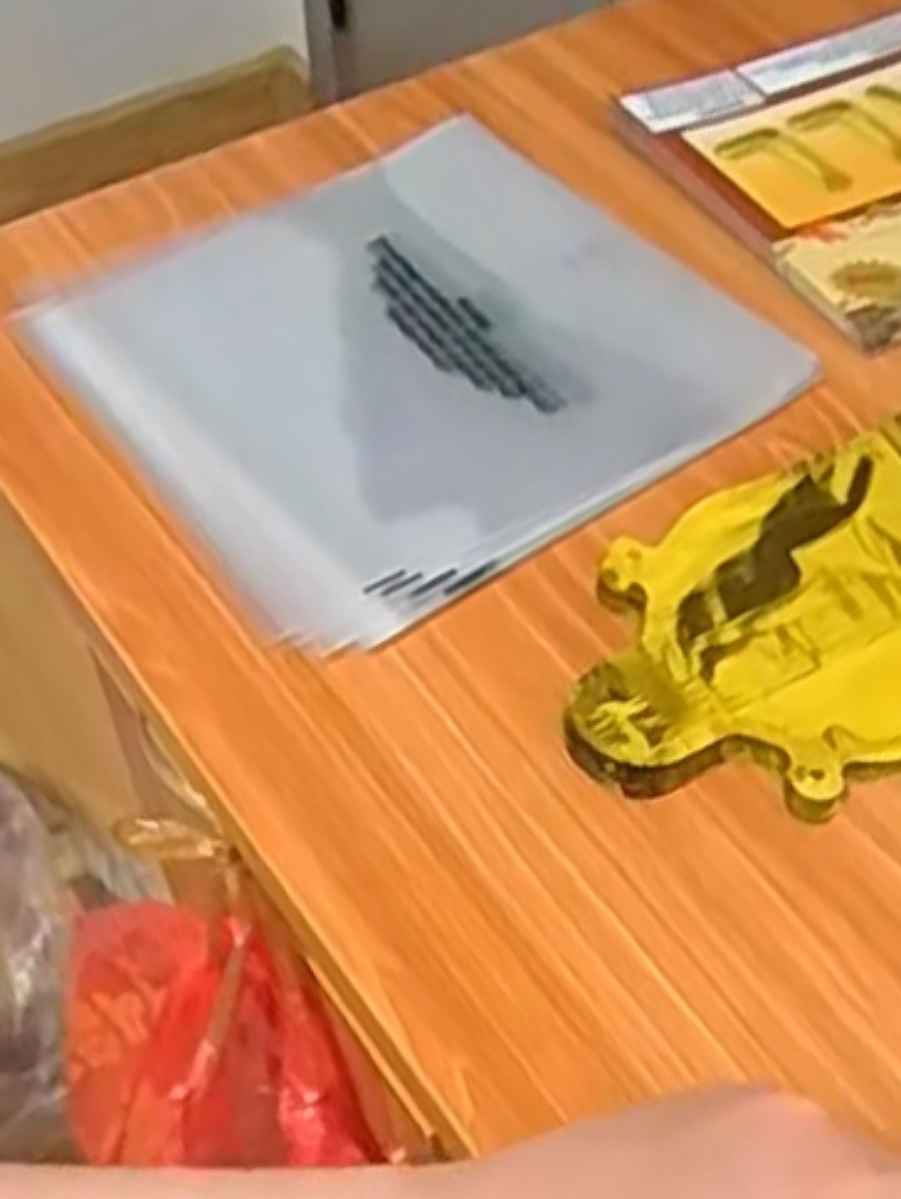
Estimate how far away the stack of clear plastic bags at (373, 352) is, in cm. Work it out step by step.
Endpoints: (22, 311), (815, 377)
Actual span ≈ 27.7 cm
Span in pixels = √((815 − 22)² + (377 − 311)²) = 796 px
Focal length ≈ 1570 px
Depth = focal length × actual span ÷ span in pixels = 1570 × 27.7 ÷ 796 = 54.6 cm
